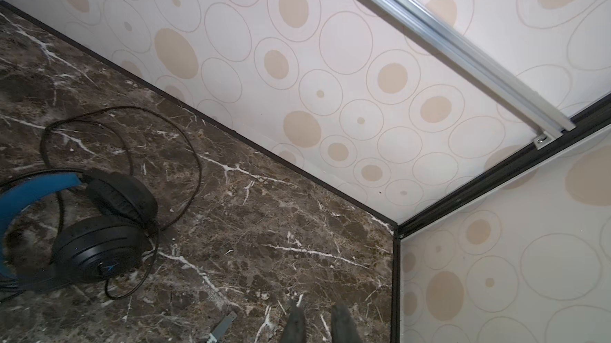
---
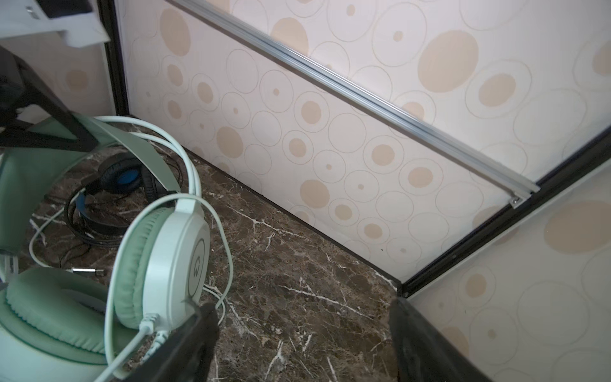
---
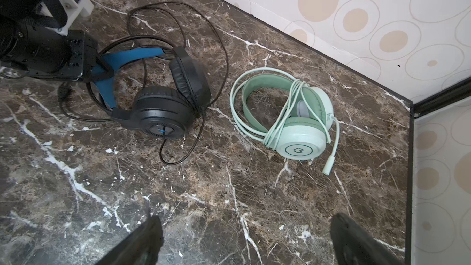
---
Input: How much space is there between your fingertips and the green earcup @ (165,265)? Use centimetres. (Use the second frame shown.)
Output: about 11.9 cm
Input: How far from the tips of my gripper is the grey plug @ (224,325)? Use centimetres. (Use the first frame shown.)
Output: about 39.1 cm
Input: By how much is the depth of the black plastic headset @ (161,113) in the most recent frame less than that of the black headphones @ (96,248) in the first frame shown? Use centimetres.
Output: 5.8 cm
